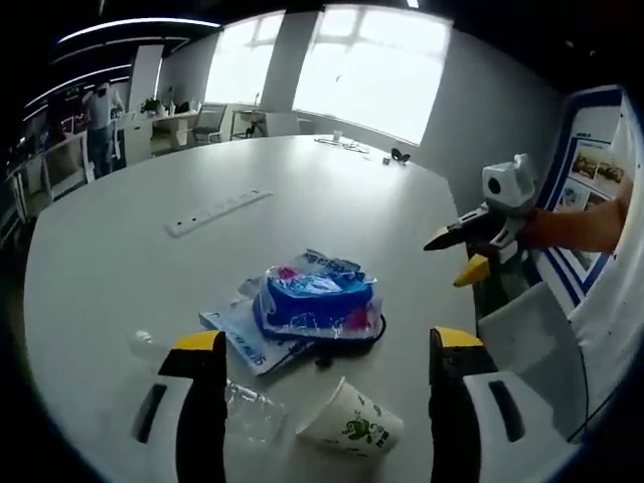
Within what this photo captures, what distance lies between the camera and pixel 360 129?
2.238 m

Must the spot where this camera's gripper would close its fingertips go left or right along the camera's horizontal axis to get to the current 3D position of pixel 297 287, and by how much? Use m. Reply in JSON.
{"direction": "left", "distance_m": 0.035}

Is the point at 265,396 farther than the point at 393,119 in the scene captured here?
No

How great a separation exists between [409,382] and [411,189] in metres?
0.877

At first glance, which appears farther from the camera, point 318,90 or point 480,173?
point 318,90

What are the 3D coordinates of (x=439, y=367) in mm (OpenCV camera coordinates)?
(51, 59, 75)

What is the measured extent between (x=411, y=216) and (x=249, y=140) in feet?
3.109

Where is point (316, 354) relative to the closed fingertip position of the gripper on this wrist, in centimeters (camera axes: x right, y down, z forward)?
(-1.1, 8.8, 10.5)

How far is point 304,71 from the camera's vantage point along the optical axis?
2.179 meters

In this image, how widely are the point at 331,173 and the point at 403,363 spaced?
72.0 centimetres

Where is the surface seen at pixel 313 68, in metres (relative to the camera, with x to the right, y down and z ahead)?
(-0.190, -2.233, 2.118)

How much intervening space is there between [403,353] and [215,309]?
0.855 feet

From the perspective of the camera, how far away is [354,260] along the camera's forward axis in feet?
1.315

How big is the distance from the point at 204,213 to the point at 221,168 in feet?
0.990

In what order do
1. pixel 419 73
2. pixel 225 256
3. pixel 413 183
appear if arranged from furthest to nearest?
1. pixel 419 73
2. pixel 413 183
3. pixel 225 256

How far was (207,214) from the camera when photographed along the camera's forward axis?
401 mm

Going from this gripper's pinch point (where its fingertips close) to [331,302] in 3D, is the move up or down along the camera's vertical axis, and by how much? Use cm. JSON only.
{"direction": "down", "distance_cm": 2.2}

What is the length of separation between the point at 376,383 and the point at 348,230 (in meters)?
0.335

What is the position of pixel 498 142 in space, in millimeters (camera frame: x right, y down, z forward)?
(1794, -1020, 1511)

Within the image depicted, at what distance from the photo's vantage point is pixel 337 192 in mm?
655

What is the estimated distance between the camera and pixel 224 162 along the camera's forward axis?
2.225ft

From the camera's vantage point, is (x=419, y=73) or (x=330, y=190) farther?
(x=419, y=73)

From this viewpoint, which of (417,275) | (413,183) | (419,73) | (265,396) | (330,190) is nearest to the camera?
(265,396)

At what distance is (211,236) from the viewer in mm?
352

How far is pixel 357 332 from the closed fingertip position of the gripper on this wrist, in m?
0.124

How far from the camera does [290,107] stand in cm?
246.9

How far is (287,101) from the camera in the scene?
8.001 feet
